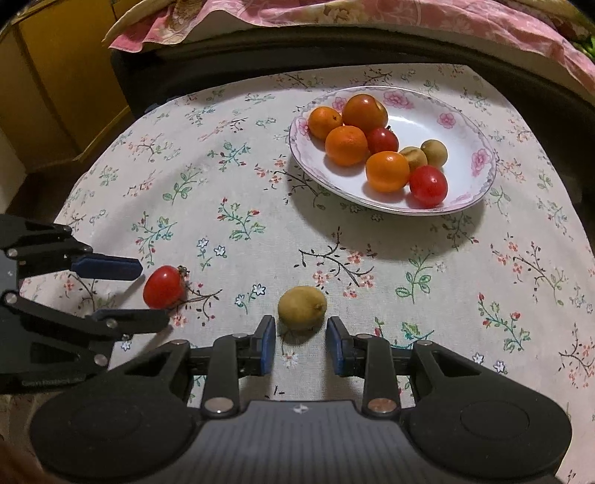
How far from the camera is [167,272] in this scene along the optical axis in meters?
0.175

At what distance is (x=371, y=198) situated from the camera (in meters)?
0.206

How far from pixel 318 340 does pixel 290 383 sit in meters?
0.032

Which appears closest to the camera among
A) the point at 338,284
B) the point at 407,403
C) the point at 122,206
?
the point at 407,403

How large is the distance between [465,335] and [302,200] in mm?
163

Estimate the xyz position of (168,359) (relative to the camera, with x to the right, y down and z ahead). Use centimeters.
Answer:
(-4.0, 3.1, 7.4)

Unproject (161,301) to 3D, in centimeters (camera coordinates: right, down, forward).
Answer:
(-9.6, 3.0, 17.3)

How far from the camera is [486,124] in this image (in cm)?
25.7

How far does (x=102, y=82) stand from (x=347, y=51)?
2.500ft

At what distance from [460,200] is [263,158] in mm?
181

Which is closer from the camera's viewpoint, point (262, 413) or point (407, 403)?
point (262, 413)

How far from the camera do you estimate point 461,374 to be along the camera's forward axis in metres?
0.068

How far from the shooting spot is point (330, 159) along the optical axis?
0.226 m

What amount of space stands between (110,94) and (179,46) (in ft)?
1.717

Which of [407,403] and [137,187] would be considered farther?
[137,187]

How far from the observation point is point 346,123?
229mm

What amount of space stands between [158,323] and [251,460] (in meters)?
0.151

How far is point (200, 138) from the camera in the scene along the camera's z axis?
0.931ft

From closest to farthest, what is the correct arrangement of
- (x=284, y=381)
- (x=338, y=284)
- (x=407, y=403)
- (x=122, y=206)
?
(x=407, y=403) → (x=284, y=381) → (x=338, y=284) → (x=122, y=206)

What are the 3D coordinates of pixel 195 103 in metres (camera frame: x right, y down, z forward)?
(-0.154, -0.226, 0.340)

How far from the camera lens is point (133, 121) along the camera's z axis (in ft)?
2.441

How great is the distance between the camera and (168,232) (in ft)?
0.730

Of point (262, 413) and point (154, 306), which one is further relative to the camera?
point (154, 306)
